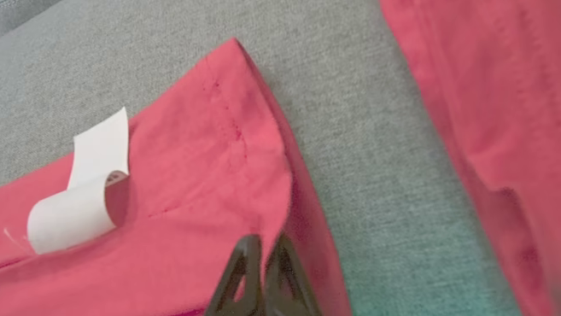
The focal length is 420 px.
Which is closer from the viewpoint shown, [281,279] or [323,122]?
[281,279]

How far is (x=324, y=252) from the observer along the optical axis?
4.32 inches

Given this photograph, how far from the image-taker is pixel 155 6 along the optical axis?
220mm

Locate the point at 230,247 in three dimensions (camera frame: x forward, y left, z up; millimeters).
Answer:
(103, 13, -22)

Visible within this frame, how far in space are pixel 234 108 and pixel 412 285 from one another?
0.073 m

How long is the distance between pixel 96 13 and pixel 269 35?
0.427ft

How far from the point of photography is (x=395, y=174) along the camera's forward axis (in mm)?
123

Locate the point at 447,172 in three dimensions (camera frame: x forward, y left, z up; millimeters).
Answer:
(118, -45, -4)

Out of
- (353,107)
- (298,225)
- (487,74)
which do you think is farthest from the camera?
(353,107)

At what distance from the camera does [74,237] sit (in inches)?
4.59

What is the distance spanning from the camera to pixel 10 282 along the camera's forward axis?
0.390 feet

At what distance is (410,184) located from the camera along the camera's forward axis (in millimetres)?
120

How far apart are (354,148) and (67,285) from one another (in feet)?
0.307

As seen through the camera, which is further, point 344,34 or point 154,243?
point 344,34

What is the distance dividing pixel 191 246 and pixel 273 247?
2.6 centimetres

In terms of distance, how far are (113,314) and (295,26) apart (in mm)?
122

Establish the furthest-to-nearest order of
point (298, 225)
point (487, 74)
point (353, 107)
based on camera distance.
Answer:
point (353, 107), point (298, 225), point (487, 74)

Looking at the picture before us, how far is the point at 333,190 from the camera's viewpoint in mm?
127

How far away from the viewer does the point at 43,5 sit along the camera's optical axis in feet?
1.399

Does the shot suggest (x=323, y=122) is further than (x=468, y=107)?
Yes

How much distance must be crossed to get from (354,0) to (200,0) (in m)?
0.078

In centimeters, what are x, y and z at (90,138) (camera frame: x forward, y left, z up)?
(15.2, 7.0, 0.7)

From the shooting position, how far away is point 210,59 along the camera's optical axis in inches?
5.90
